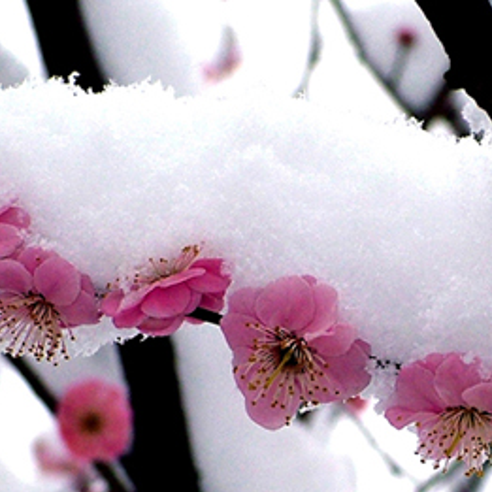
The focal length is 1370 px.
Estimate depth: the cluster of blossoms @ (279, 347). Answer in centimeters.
26.5 cm.
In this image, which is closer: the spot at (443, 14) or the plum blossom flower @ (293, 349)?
The spot at (443, 14).
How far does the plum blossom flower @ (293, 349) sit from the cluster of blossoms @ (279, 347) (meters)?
0.003 m.
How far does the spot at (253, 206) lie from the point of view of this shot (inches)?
10.5 in.
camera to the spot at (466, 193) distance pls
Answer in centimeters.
26.0 cm.
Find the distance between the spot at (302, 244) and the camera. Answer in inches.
10.4 in.
